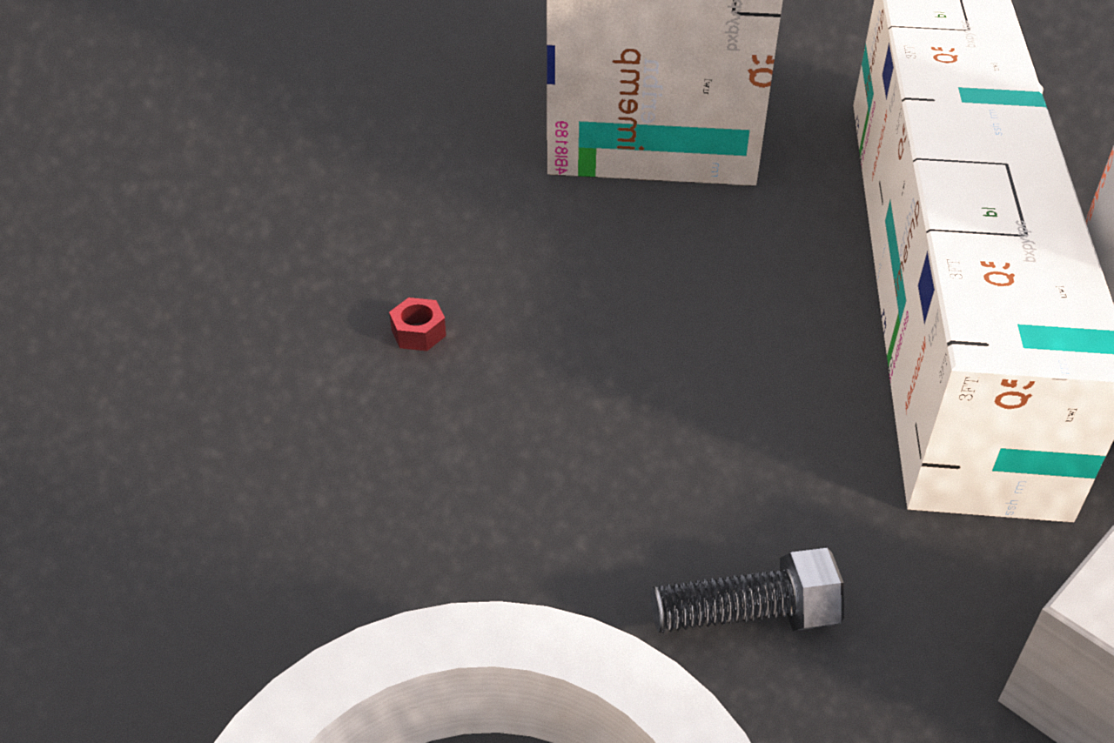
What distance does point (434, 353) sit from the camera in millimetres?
322

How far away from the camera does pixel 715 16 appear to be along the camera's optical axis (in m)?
0.336

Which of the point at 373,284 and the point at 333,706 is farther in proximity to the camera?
the point at 373,284

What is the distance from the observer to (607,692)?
224 millimetres

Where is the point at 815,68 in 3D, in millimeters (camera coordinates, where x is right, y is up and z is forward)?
(89, 104, 424)

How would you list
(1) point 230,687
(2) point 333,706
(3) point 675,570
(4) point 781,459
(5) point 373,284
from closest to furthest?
1. (2) point 333,706
2. (1) point 230,687
3. (3) point 675,570
4. (4) point 781,459
5. (5) point 373,284

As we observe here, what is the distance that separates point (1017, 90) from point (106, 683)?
0.873 feet

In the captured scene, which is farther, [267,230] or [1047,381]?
[267,230]

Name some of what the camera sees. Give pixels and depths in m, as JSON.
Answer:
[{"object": "bolt", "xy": [758, 596], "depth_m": 0.255}]

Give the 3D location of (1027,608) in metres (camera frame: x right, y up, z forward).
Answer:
(0.101, -0.051, 0.266)

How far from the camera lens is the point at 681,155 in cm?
36.9

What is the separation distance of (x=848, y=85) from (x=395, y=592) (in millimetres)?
246

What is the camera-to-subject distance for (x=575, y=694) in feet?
0.746

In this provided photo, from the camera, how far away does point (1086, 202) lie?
370 millimetres

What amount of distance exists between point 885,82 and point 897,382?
0.318ft

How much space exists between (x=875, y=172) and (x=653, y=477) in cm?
12.6

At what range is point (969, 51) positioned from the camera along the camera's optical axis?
0.342 meters

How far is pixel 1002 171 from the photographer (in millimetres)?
301
